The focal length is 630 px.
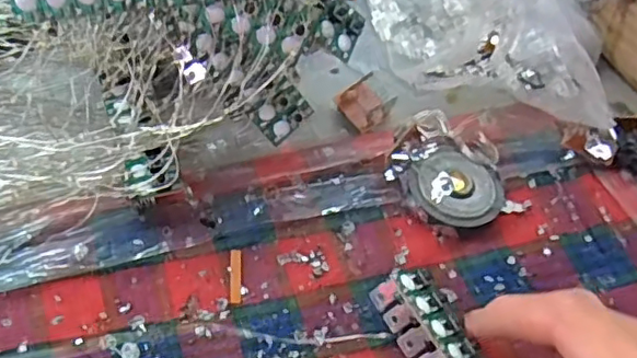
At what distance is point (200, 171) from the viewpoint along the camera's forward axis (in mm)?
260

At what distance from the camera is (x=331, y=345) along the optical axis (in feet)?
0.760

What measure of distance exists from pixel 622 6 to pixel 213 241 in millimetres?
222

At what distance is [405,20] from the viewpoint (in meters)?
0.329

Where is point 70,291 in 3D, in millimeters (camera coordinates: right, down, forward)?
(-93, 42, 225)

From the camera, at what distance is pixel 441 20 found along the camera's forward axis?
333mm

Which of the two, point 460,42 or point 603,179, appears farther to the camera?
point 460,42

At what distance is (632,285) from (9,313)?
0.239 meters

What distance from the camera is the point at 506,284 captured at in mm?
258

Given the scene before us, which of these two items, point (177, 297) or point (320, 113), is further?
point (320, 113)

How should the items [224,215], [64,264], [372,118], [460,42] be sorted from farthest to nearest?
[460,42], [372,118], [224,215], [64,264]

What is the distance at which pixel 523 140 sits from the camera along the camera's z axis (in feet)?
0.985

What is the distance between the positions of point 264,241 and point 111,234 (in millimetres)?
60

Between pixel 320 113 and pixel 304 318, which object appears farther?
pixel 320 113

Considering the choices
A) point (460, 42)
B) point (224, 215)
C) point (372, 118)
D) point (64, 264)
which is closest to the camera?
point (64, 264)

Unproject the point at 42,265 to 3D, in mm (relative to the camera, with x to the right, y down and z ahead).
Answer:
(-105, 33, 228)

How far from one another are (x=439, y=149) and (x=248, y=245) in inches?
3.58

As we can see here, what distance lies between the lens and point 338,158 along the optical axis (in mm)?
274

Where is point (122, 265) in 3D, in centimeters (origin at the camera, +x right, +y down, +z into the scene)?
(-7.6, 3.3, 23.4)

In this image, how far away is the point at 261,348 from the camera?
0.226 meters

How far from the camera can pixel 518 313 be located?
20.2 cm

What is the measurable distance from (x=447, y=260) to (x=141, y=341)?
0.123 metres

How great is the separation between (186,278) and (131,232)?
29 mm
